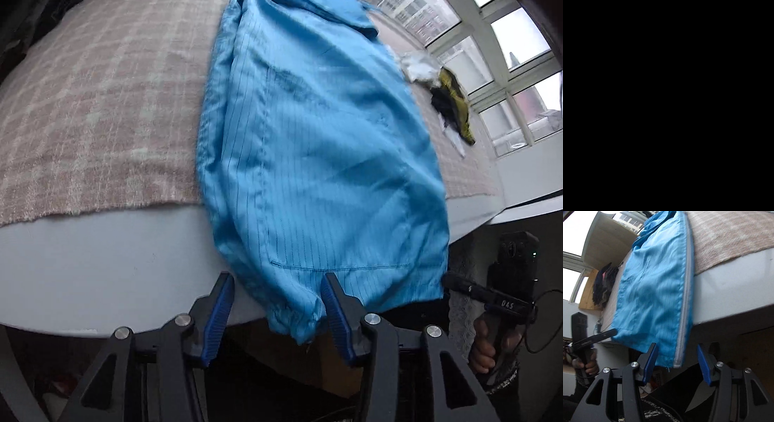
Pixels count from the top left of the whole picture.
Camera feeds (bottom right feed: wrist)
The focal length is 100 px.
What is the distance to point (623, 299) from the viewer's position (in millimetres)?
280

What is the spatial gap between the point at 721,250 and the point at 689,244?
0.063 meters

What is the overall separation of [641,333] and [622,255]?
69.1 centimetres

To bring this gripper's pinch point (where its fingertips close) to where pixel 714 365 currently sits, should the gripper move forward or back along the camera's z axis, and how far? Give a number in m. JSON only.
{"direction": "back", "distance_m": 0.057}

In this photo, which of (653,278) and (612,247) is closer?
(653,278)

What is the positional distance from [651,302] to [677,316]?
6.1 cm

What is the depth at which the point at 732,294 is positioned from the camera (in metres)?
0.096

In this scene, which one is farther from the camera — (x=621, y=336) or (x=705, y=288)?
(x=621, y=336)

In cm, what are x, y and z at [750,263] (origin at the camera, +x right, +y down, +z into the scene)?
(10.1, -6.9, 8.0)

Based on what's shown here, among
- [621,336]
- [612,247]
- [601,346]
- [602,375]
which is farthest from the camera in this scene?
[601,346]

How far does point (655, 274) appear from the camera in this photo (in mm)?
169

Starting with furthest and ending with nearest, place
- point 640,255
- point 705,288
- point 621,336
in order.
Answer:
point 640,255, point 621,336, point 705,288

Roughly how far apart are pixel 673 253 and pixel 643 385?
0.635 feet

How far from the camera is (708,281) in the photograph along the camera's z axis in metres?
0.121

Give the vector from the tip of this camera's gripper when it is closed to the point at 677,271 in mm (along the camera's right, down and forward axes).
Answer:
(1, -106, 11)

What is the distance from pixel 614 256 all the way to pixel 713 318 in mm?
801

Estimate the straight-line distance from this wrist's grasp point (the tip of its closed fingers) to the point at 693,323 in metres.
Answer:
0.037

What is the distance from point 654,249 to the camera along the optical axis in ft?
0.679

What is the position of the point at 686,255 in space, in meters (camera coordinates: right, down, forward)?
(0.027, -0.097, 0.136)

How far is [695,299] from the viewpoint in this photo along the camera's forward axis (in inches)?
5.22

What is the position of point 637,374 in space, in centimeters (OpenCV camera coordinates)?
(-2.6, 4.7, 6.9)

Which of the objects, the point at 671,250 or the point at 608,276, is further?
the point at 608,276

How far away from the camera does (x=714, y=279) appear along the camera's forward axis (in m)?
0.114

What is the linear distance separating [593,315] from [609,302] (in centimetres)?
33.3

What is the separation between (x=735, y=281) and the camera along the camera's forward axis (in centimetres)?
9.3

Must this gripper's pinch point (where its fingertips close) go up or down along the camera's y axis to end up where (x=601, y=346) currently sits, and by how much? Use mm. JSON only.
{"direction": "down", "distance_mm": 216}

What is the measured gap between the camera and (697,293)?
0.431 feet
